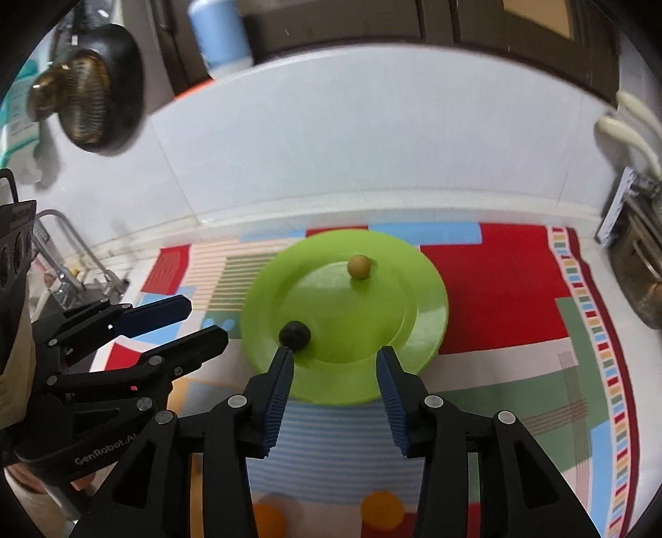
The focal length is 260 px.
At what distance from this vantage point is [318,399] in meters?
0.198

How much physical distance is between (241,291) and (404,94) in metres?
0.308

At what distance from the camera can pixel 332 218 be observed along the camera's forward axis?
0.335 m

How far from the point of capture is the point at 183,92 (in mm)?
243

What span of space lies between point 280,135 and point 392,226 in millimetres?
187

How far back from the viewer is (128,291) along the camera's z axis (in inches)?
14.48

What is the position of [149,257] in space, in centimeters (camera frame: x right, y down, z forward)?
(-37.5, -5.6, 41.5)

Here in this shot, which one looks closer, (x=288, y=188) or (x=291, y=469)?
(x=291, y=469)

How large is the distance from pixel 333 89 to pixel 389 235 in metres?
0.190

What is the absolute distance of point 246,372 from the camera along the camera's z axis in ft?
0.793

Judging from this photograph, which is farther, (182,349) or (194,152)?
(194,152)

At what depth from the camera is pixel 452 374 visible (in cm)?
20.9

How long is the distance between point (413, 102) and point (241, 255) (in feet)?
1.006

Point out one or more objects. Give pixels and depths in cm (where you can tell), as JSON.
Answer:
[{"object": "sink tap", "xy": [83, 246]}, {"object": "colourful mat", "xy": [497, 289], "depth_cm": 25.6}, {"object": "dark round fruit", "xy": [295, 335], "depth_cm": 23.1}, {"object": "dark pan", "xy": [99, 103]}, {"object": "green plate", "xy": [418, 327], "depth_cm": 23.3}, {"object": "small yellow-green fruit", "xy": [359, 266], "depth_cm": 28.3}]

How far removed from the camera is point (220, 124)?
24.7cm

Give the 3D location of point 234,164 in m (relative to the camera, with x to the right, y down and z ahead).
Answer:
(-0.133, -0.159, 0.292)

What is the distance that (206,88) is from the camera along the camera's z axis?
8.10 inches

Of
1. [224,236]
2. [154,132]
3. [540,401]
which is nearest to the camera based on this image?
[540,401]
